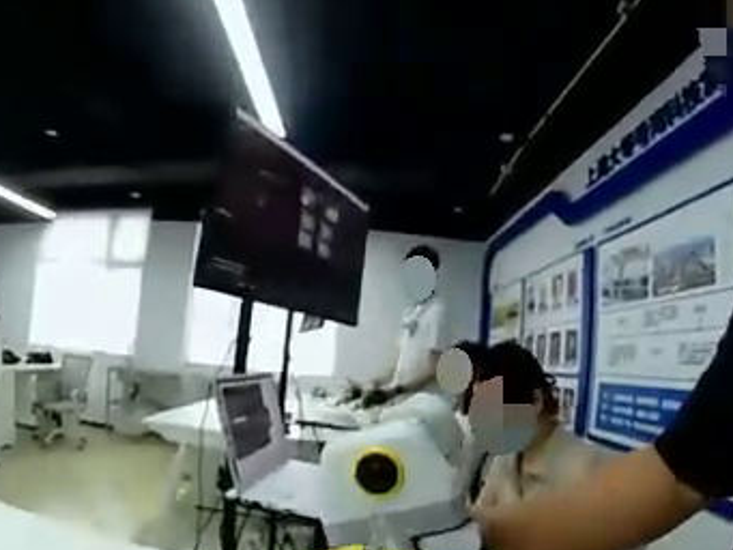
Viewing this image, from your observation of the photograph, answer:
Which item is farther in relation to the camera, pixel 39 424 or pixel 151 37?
pixel 39 424

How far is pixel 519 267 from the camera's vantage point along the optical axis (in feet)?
12.252

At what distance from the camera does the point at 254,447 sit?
0.934m

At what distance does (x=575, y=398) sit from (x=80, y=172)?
4838mm

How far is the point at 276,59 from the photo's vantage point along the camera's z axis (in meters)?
2.531

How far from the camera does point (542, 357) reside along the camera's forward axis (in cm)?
293.2

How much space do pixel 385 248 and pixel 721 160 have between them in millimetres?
3875

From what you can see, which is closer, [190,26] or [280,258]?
[280,258]

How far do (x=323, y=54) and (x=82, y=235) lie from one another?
4.006 meters

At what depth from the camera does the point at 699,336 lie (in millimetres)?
1380

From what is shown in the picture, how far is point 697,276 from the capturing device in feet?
4.761

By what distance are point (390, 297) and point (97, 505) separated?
3.497 m

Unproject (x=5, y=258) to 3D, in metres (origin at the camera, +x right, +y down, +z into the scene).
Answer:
(-4.676, -0.401, 4.562)

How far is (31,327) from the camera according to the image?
14.426 ft

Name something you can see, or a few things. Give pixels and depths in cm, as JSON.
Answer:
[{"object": "monitor", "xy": [289, 222], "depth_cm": 96.2}]

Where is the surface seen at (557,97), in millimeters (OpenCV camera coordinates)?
(1188, -1157, 2558)

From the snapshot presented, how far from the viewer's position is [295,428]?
1696mm

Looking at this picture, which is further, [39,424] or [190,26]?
[39,424]
